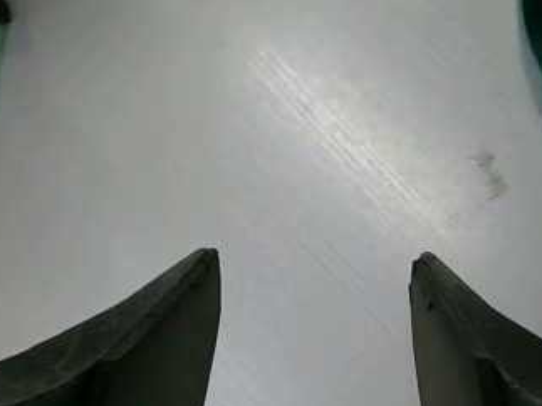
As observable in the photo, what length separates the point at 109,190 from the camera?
41.5cm

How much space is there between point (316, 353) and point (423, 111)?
0.14 m

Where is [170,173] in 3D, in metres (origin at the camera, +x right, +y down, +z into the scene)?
(-0.059, -0.018, 0.401)

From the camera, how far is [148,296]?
0.385ft

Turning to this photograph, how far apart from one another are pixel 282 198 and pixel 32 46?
0.679ft

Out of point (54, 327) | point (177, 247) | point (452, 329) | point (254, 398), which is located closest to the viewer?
point (452, 329)

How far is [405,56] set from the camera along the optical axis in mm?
354

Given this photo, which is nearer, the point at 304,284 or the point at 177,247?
the point at 304,284

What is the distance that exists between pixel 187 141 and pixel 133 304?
292mm

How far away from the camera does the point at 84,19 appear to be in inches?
17.13

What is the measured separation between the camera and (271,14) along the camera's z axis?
0.39 metres

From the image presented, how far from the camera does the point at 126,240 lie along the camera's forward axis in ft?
1.34

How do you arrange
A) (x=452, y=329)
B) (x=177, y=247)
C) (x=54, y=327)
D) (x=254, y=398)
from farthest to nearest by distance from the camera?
(x=54, y=327) > (x=177, y=247) > (x=254, y=398) > (x=452, y=329)

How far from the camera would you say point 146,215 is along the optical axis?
40.4 cm

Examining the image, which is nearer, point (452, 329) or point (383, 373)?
point (452, 329)

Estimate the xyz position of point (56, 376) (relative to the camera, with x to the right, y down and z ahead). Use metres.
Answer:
(-0.026, 0.021, 0.083)

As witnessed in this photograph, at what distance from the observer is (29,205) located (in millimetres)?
437

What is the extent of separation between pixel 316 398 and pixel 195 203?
13.0 cm

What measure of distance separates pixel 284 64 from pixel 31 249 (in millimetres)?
200

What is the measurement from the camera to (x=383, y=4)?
0.36 metres

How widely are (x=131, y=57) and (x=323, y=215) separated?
0.528ft

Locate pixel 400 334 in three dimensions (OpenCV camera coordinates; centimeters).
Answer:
(6.8, 6.9, 34.2)

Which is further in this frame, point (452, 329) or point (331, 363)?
point (331, 363)
